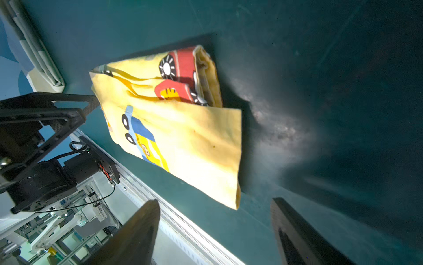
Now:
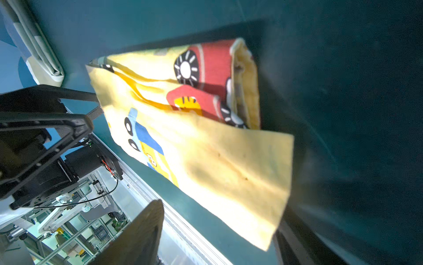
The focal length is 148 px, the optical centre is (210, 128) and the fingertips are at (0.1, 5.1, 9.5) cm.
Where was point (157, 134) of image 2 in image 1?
[149, 123]
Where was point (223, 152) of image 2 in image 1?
[196, 127]
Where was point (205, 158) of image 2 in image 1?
[185, 136]
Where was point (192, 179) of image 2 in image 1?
[178, 157]
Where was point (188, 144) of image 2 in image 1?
[172, 126]
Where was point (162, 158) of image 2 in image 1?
[153, 145]
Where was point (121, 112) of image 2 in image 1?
[119, 110]
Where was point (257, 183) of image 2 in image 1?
[220, 147]
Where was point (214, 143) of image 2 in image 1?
[189, 121]
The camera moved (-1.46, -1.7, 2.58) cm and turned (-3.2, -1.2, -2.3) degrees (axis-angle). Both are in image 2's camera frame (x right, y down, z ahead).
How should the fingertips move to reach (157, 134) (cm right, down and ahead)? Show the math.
Same point in image 1: (149, 123)
Lens distortion: small, but non-square pixels can throw off triangulation
Estimated depth ≈ 11.1 cm
Right of the camera = (x - centre x) · depth / focal length = (157 - 210) · 11.1 / 148 = -4.0 cm
Down from the camera = (y - centre y) · depth / focal length = (134 - 128) · 11.1 / 148 = 0.4 cm
Offset = (right, down, depth) - fingertips = (-4.0, 0.4, 11.1) - (0.1, 5.1, 9.5) = (-4.1, -4.7, 1.6) cm
Between the fingers? no
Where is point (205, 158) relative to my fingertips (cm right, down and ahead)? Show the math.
Same point in image 1: (185, 136)
Lens distortion: small
Corrected for the turn = (185, 136) rotated by (3.2, 1.2, 2.3) degrees = (188, 127)
Parallax in y = 127 - 158 = -31 px
Pixels from centre = 127 - 128 = -1 px
Depth = (focal length · move down - pixels from centre · move ahead) / parallax = (148 · (-1.7) - (-1) · 2.58) / (-31) = (-251.6 - (-2.58)) / (-31) = -249.02 / (-31) = 8.0 cm
Right of the camera = (x - centre x) · depth / focal length = (205 - 210) · 8.0 / 148 = -0.3 cm
Down from the camera = (y - centre y) · depth / focal length = (158 - 128) · 8.0 / 148 = 1.6 cm
Offset = (right, down, depth) - fingertips = (-0.3, 1.6, 8.0) - (0.1, 5.1, 9.5) = (-0.4, -3.5, -1.5) cm
Between the fingers? no
